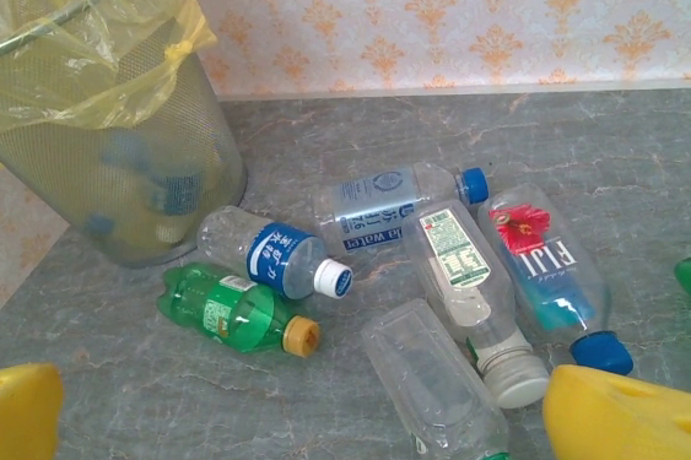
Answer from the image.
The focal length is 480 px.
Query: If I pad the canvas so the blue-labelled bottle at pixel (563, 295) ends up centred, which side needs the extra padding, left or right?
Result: Right.
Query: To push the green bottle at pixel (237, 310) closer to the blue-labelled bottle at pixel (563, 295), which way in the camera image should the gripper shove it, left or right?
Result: Right.
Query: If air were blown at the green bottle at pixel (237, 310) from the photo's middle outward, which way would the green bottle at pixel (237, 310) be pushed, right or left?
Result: Left.
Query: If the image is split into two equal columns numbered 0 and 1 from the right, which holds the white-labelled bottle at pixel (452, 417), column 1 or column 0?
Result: Column 0.
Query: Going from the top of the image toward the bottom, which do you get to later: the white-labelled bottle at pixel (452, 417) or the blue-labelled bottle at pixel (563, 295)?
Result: The white-labelled bottle.
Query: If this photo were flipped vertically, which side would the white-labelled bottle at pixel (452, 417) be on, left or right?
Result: Right.
